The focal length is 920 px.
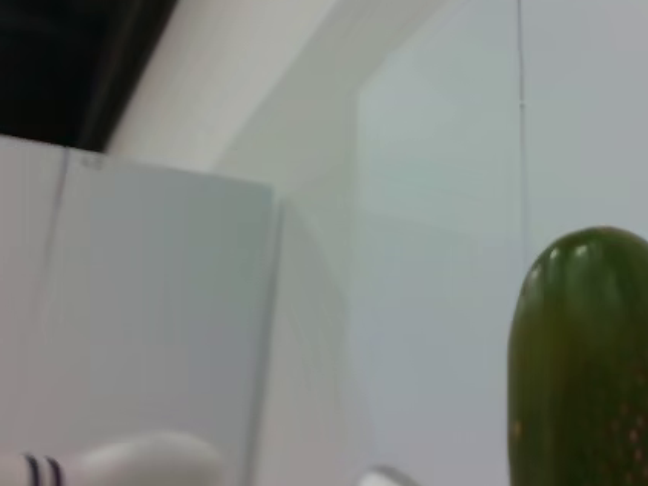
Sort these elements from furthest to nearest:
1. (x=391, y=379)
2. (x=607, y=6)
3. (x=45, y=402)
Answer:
(x=45, y=402) > (x=391, y=379) > (x=607, y=6)

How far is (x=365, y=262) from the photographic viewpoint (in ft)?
3.42

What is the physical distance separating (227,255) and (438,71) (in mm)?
566

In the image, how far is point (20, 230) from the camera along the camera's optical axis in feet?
4.41

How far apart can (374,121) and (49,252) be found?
1.782ft

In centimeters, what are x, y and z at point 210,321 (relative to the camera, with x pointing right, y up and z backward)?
(-16.4, -11.4, -137.0)

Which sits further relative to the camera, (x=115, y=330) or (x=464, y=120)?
(x=115, y=330)

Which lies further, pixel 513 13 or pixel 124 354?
pixel 124 354

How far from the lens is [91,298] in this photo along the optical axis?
1339 millimetres

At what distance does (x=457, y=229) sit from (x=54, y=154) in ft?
2.42

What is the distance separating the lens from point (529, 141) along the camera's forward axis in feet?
2.52

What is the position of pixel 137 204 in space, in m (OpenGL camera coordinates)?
(-0.271, 0.056, -1.380)

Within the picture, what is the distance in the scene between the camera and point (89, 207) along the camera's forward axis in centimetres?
136.7

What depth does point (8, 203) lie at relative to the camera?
4.424ft

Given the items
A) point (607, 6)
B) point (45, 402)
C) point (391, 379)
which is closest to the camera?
point (607, 6)

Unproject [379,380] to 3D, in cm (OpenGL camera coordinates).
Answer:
(5.8, -14.5, -97.3)

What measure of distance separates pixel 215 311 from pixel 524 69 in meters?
0.72

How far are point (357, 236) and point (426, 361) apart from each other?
0.769 ft

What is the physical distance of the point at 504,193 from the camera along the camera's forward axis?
79.2cm

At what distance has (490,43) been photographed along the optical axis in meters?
0.84

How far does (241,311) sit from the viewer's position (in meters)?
1.39

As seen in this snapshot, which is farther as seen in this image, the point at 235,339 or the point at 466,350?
the point at 235,339

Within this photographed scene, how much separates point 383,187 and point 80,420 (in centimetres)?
57.0
